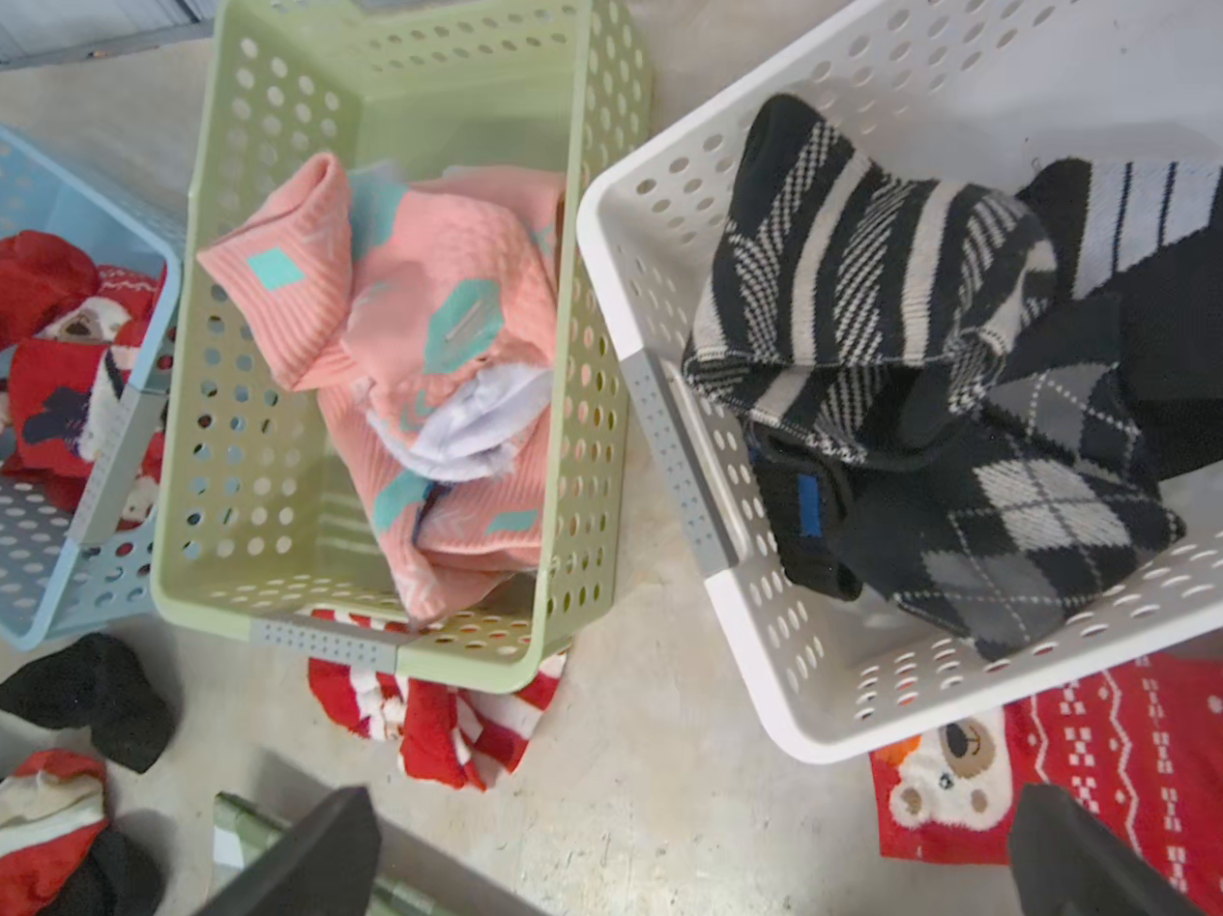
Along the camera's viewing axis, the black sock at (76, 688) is 39.3 centimetres out.
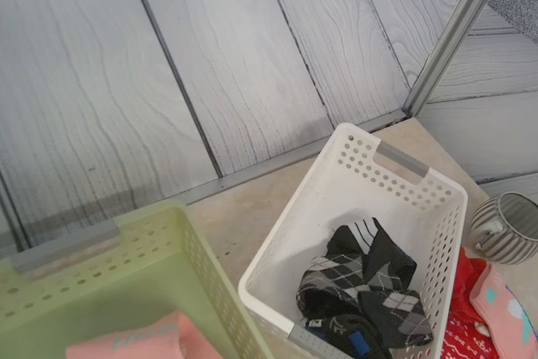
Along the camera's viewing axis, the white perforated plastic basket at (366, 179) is 50.2 centimetres out.
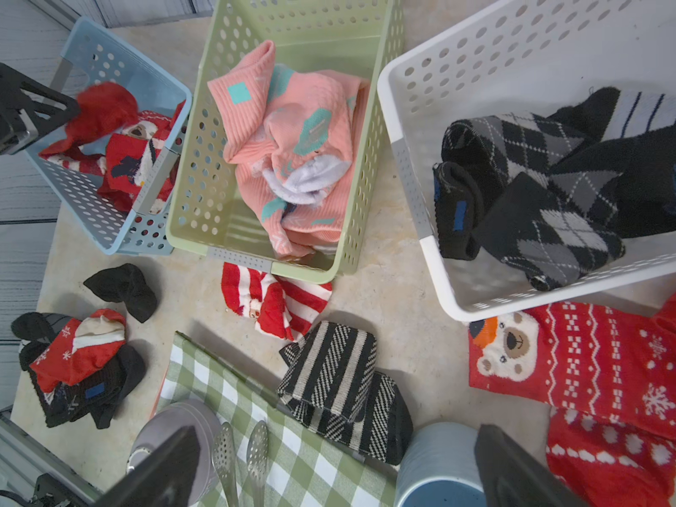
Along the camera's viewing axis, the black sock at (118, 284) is 42.2 centimetres out.
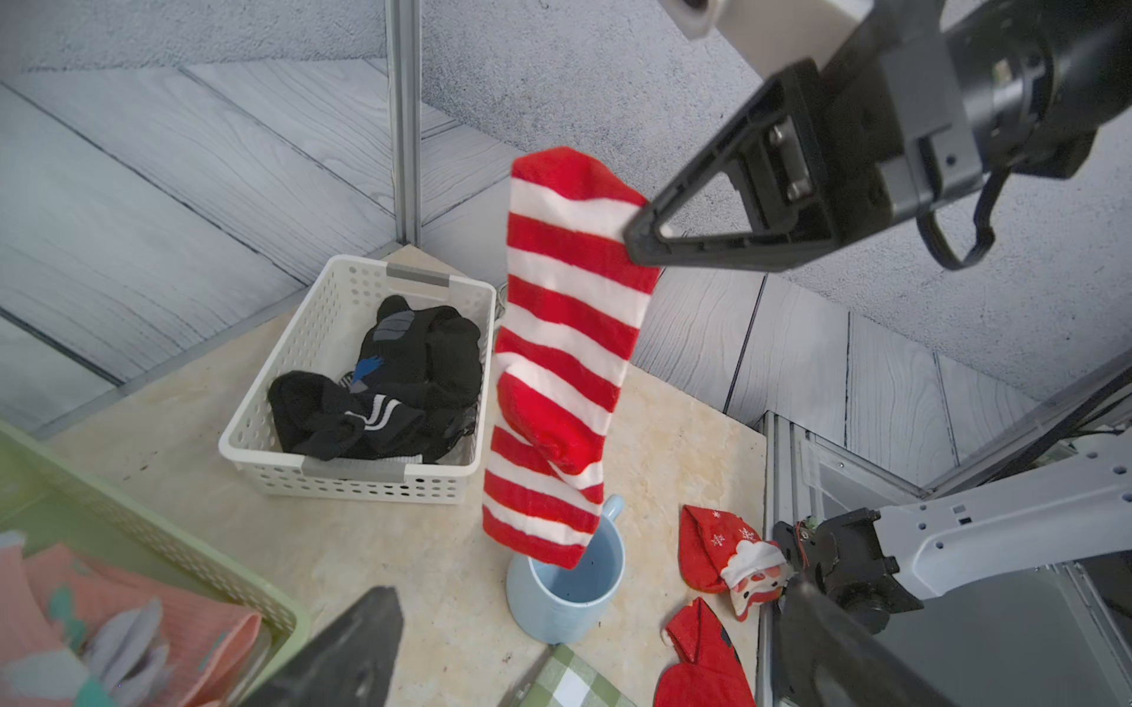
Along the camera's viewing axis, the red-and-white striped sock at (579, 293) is 18.6 centimetres out.
